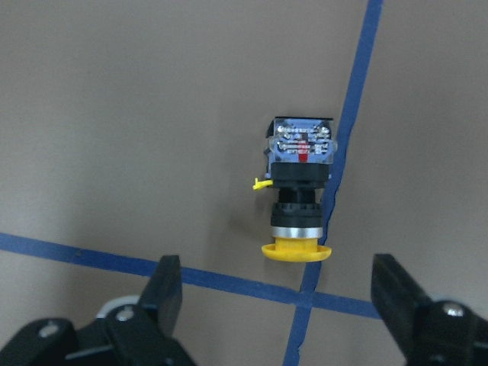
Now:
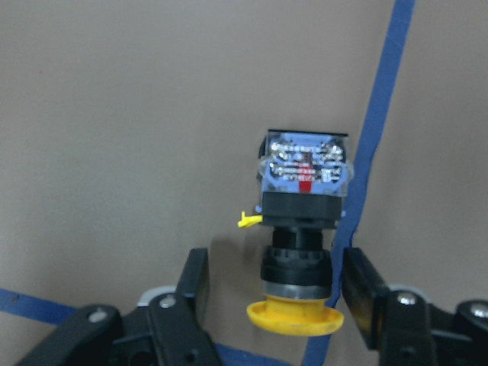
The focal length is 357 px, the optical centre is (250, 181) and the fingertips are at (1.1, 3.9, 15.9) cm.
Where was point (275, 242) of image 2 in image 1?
[280, 199]
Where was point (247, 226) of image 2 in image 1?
[259, 189]
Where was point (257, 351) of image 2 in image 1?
[267, 280]
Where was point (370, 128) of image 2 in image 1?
[347, 111]
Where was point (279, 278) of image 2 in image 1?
[286, 224]
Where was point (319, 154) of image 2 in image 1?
[313, 133]
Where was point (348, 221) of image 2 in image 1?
[332, 182]
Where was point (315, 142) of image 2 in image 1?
[309, 125]
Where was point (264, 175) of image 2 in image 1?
[273, 151]
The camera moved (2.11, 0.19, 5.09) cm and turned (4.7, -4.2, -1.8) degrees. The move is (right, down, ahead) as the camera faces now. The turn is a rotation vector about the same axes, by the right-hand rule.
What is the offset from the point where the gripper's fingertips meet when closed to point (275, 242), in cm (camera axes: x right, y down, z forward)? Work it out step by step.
Match in image 1: (280, 199)
Lens distortion: small
With the camera's turn undone = (280, 199) rotated by (-4.7, 4.2, 1.8) degrees = (306, 230)
Shift in x = 306 − 275 = 31 px
Pixels from centre = 306 − 250 = 56 px
Depth = (focal length × move right − pixels from centre × move ahead) / shift = (357 × 2.11 − 56 × 5.09) / 31 = (753.27 − 285.04) / 31 = 468.23 / 31 = 15.1 cm
Right of the camera = (x − centre x) × depth / focal length = (275 − 250) × 15.1 / 357 = 1.1 cm
Down from the camera = (y − centre y) × depth / focal length = (242 − 181) × 15.1 / 357 = 2.6 cm
From the fingertips = (right, down, depth) − fingertips = (1.1, 2.6, 15.1) − (1.1, 3.9, 15.9) = (0.0, -1.3, -0.8) cm
Between the fingers? maybe
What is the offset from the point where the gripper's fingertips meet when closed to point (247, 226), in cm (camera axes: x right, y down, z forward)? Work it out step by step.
Match in image 1: (259, 189)
Lens distortion: small
With the camera's turn undone = (259, 189) rotated by (-4.7, 4.2, 1.8) degrees = (285, 219)
Shift in x = 285 − 247 = 38 px
Pixels from centre = 285 − 250 = 35 px
Depth = (focal length × move right − pixels from centre × move ahead) / shift = (357 × 2.11 − 35 × 5.09) / 38 = (753.27 − 178.15) / 38 = 575.12 / 38 = 15.1 cm
Right of the camera = (x − centre x) × depth / focal length = (247 − 250) × 15.1 / 357 = -0.1 cm
Down from the camera = (y − centre y) × depth / focal length = (226 − 181) × 15.1 / 357 = 1.9 cm
From the fingertips = (right, down, depth) − fingertips = (-0.1, 1.9, 15.1) − (1.1, 3.9, 15.9) = (-1.2, -2.0, -0.8) cm
Between the fingers? no
